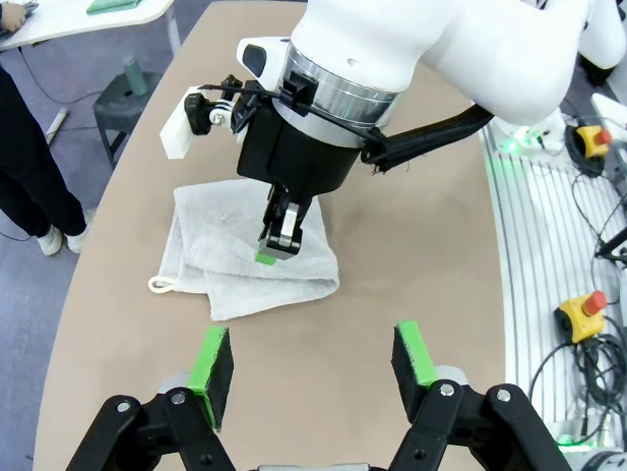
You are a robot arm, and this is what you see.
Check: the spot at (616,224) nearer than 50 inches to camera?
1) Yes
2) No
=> 1)
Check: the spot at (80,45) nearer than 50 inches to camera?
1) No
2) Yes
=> 1)
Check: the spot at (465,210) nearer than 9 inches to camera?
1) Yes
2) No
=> 2)
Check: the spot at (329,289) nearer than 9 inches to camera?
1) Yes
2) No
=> 2)
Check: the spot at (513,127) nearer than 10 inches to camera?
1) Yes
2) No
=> 2)
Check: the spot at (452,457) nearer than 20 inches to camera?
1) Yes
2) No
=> 1)
